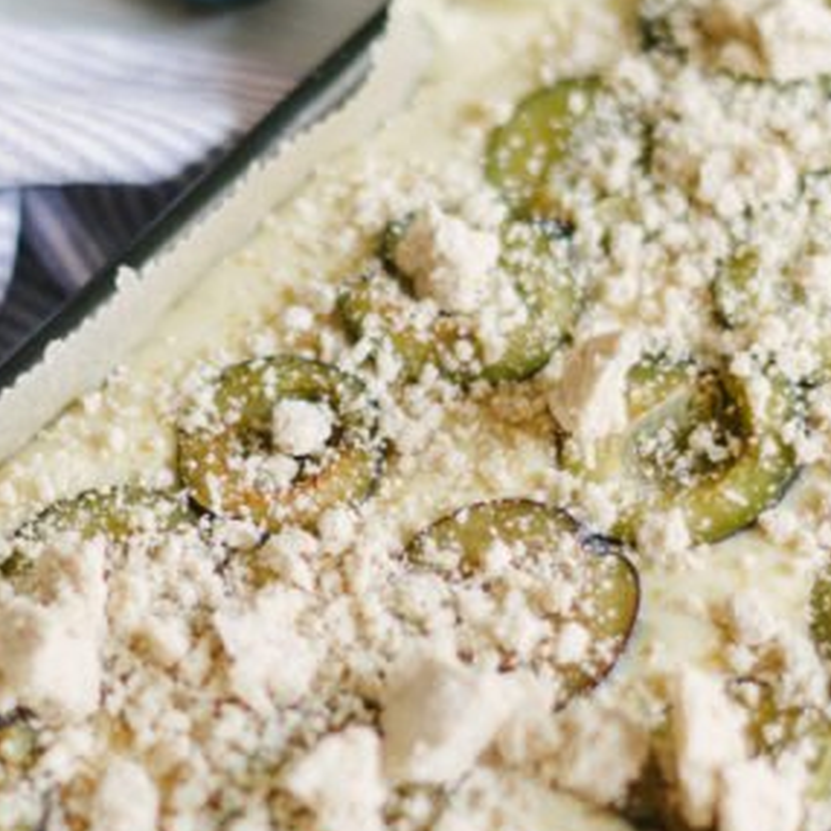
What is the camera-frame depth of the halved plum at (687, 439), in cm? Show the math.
Edge pixels: (599, 456), (799, 456)
True size across the view ≈ 3.4 cm
Apparent size = 799 - 599 = 200 px
Focal length ≈ 4380 px
Depth = focal length · true size / apparent size = 4380 · 3.4 / 200 = 74.5 cm
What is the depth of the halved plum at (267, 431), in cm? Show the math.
Edge pixels: (174, 441), (386, 442)
True size across the view ≈ 3.6 cm
Apparent size = √((386 - 174)² + (442 - 441)²) = 212 px
Depth = focal length · true size / apparent size = 4380 · 3.6 / 212 = 74.4 cm
